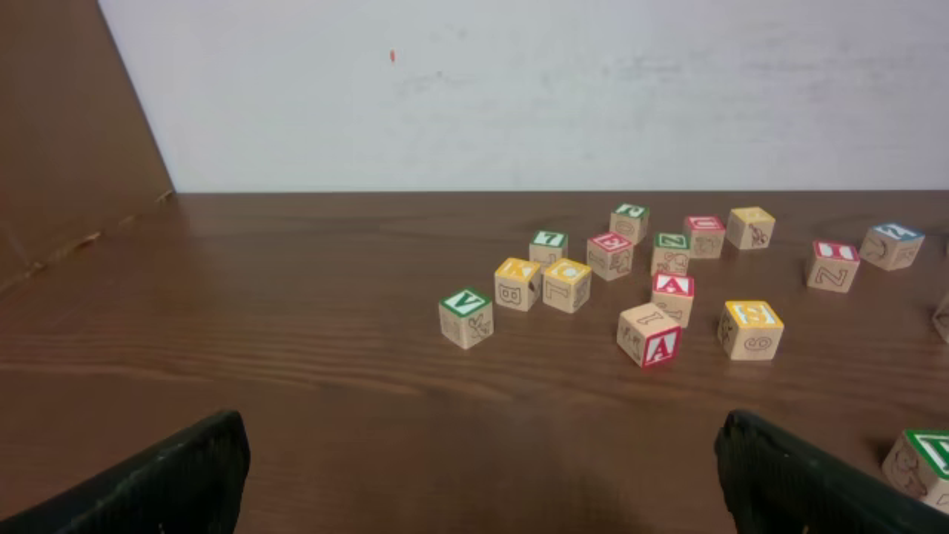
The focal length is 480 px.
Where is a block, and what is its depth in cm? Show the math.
Location: (650, 331)
Edges: (626, 311), (672, 357)
Span in pixels = sqrt((672 - 626)**2 + (357 - 311)**2) = 65 px
Physical span ~ 4.6 cm
Depth = focal length * physical span / span in pixels = 480 * 4.6 / 65 = 34.0 cm
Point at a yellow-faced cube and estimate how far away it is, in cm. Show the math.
Location: (568, 275)
Edges: (558, 307), (575, 261)
Span in pixels = sqrt((575 - 558)**2 + (307 - 261)**2) = 49 px
Physical span ~ 4.0 cm
Depth = focal length * physical span / span in pixels = 480 * 4.0 / 49 = 39.2 cm
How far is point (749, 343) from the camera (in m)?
0.33
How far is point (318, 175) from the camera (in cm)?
64.7
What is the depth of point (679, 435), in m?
0.29
